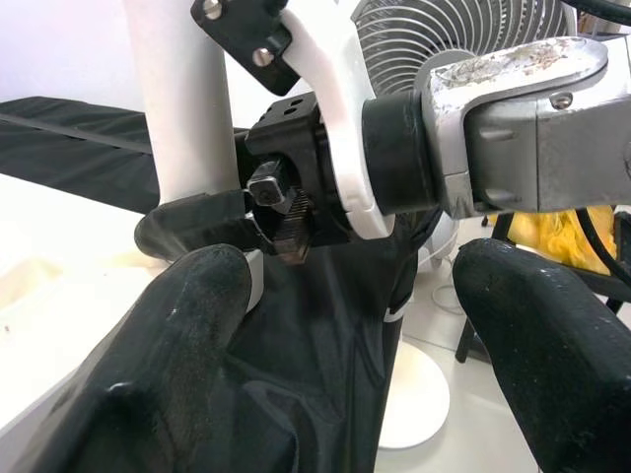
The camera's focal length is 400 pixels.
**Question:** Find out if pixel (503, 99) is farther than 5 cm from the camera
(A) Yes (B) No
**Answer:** (A)

